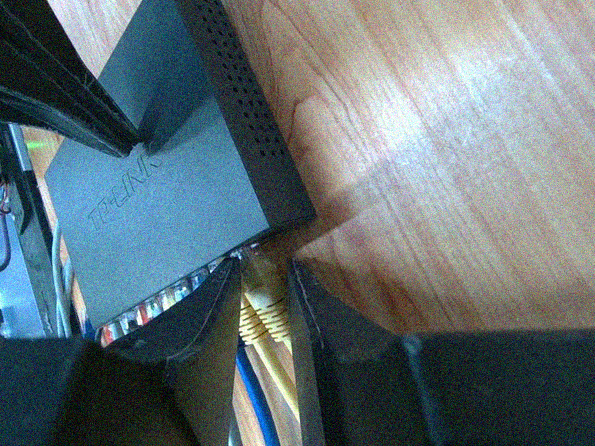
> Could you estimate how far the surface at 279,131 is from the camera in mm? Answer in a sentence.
From the viewpoint of this photo, the surface at 279,131 is 147 mm away.
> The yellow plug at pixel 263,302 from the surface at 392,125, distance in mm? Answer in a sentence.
Measured point to point, the yellow plug at pixel 263,302 and the surface at 392,125 are 75 mm apart.
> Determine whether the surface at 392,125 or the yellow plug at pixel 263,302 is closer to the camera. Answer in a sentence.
In the depth comparison of the surface at 392,125 and the yellow plug at pixel 263,302, the closer one is the surface at 392,125.
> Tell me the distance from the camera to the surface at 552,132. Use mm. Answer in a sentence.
As far as I can tell, the surface at 552,132 is 90 mm from the camera.
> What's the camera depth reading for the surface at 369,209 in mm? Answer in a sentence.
The distance from the camera to the surface at 369,209 is 126 mm.
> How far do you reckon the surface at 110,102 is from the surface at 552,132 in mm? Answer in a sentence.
The actual distance between the surface at 110,102 and the surface at 552,132 is close to 133 mm.
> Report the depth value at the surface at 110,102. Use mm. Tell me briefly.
The depth of the surface at 110,102 is 138 mm.
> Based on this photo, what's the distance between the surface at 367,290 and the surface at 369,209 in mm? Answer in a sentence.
The estimated distance from the surface at 369,209 to the surface at 367,290 is 27 mm.
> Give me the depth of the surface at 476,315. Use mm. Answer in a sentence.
Along the camera's viewing axis, the surface at 476,315 is 109 mm out.
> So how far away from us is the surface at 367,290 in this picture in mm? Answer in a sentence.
Measured from the camera, the surface at 367,290 is 132 mm away.
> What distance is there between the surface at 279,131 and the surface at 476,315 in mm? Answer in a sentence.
The distance from the surface at 279,131 to the surface at 476,315 is 88 mm.
